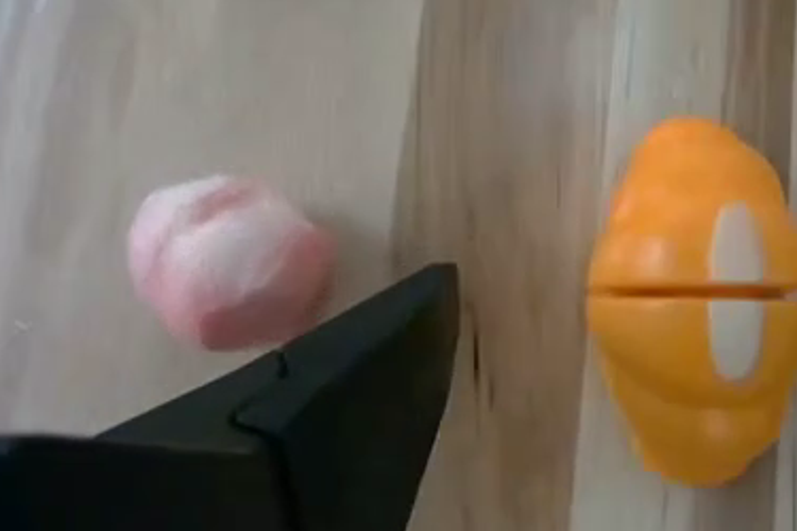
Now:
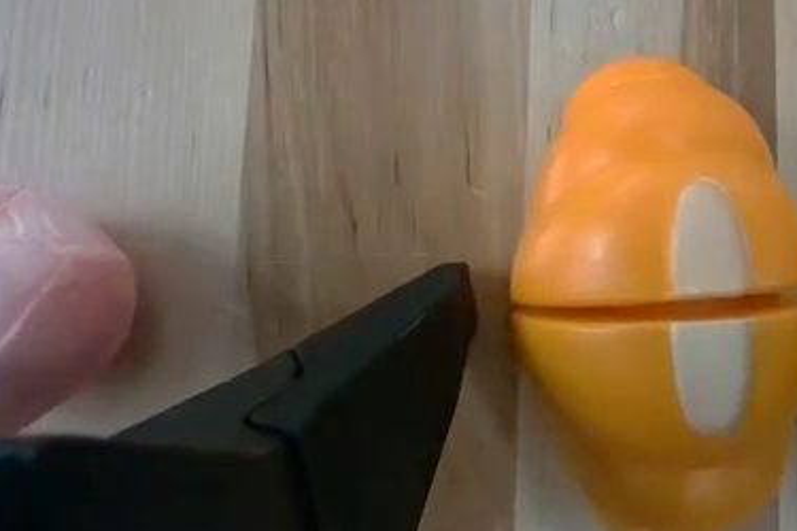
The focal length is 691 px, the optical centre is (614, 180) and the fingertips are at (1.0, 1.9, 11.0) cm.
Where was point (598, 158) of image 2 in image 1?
[657, 186]
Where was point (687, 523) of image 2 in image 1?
[711, 451]
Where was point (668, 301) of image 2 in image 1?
[706, 286]
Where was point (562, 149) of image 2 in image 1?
[630, 180]
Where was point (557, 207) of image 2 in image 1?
[626, 219]
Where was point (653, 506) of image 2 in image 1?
[685, 435]
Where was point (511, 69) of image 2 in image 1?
[593, 121]
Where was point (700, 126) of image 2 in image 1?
[733, 168]
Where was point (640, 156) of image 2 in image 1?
[689, 186]
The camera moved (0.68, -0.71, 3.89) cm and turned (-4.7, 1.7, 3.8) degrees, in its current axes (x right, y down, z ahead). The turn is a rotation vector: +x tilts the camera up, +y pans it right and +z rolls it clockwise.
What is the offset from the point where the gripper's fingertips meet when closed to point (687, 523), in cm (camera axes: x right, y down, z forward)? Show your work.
In image 1: (711, 451)
Lens distortion: small
With the camera's turn undone = (711, 451) rotated by (4.7, -1.7, -3.8) degrees = (703, 381)
Shift in y = 381 - 523 = -142 px
Pixels from centre = 381 - 180 = 201 px
Depth = (focal length × move down - pixels from centre × move ahead) / shift = (691 × (-0.71) - 201 × 3.89) / (-142) = (-490.61 - 781.89) / (-142) = -1272.5 / (-142) = 9.0 cm
Right of the camera = (x - centre x) × depth / focal length = (687 - 614) × 9.0 / 691 = 1.0 cm
Down from the camera = (y - centre y) × depth / focal length = (523 - 180) × 9.0 / 691 = 4.5 cm
Offset = (right, down, depth) - fingertips = (1.0, 4.5, 9.0) - (1.0, 1.9, 11.0) = (0.0, 2.6, -2.0) cm
Between the fingers? maybe
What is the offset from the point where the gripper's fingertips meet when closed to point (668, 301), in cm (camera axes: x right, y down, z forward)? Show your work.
In image 1: (706, 286)
Lens distortion: small
With the camera's turn undone = (706, 286) rotated by (4.7, -1.7, -3.8) degrees = (689, 223)
Shift in y = 223 - 301 = -78 px
Pixels from centre = 223 - 180 = 43 px
Depth = (focal length × move down - pixels from centre × move ahead) / shift = (691 × (-0.71) - 43 × 3.89) / (-78) = (-490.61 - 167.27) / (-78) = -657.88 / (-78) = 8.4 cm
Right of the camera = (x - centre x) × depth / focal length = (668 - 614) × 8.4 / 691 = 0.7 cm
Down from the camera = (y - centre y) × depth / focal length = (301 - 180) × 8.4 / 691 = 1.5 cm
Offset = (right, down, depth) - fingertips = (0.7, 1.5, 8.4) - (1.0, 1.9, 11.0) = (-0.3, -0.4, -2.6) cm
Between the fingers? maybe
